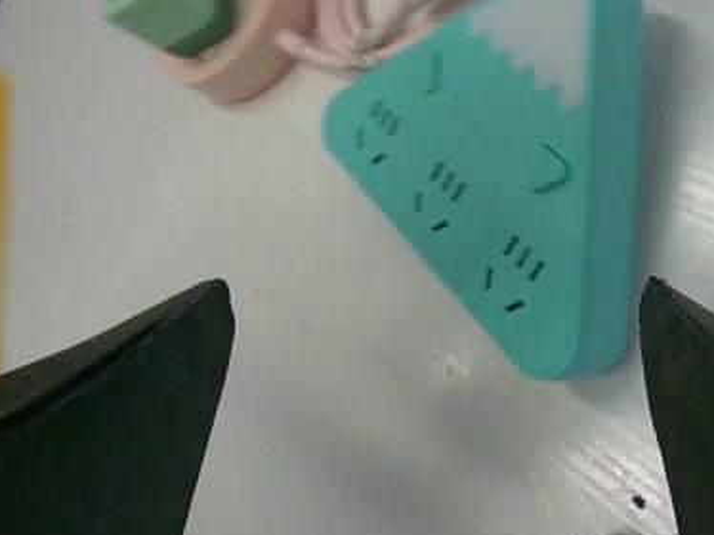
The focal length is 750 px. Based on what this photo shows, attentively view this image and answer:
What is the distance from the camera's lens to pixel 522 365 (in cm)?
23.4

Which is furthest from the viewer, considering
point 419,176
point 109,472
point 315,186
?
point 315,186

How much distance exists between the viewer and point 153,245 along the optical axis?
42.7 cm

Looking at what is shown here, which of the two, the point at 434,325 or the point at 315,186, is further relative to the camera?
the point at 315,186

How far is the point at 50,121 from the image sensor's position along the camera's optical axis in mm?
531

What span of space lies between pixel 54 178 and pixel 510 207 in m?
0.370

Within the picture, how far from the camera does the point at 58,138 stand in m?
0.521

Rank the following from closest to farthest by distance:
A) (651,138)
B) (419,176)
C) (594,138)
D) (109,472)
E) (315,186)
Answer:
1. (109,472)
2. (594,138)
3. (651,138)
4. (419,176)
5. (315,186)

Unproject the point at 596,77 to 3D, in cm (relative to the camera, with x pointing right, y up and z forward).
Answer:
(7.2, 5.7, 21.6)

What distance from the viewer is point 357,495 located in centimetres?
30.6

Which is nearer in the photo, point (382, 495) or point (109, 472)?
point (109, 472)

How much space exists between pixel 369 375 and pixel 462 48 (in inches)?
5.38

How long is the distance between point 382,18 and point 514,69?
0.400ft

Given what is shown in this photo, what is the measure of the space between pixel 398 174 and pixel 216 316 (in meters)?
0.143

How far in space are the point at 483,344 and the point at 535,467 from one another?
47 millimetres

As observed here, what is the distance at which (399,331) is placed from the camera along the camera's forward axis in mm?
305

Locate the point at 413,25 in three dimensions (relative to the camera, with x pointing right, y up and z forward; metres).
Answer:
(0.024, 0.101, 0.308)

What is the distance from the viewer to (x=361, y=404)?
1.023 feet

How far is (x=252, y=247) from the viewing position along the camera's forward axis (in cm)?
37.2

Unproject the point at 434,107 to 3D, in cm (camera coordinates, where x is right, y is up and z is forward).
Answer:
(2.8, 5.7, 26.2)

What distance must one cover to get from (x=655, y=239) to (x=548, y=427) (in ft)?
0.241

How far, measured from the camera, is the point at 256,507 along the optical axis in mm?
342

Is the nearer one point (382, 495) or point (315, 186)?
point (382, 495)
